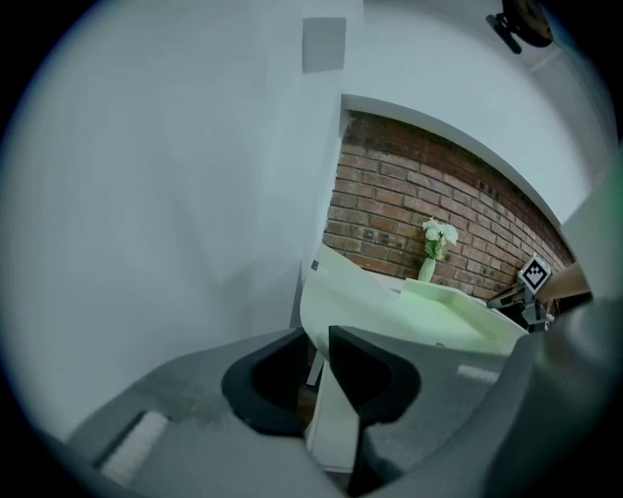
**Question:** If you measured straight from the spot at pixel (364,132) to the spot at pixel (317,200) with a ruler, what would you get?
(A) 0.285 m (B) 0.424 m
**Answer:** (B)

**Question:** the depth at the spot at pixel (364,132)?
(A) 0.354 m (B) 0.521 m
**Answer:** (B)

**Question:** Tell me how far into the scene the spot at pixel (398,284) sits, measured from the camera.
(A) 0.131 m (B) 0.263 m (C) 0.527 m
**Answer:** (C)

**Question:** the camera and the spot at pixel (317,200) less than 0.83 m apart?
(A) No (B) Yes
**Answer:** (B)

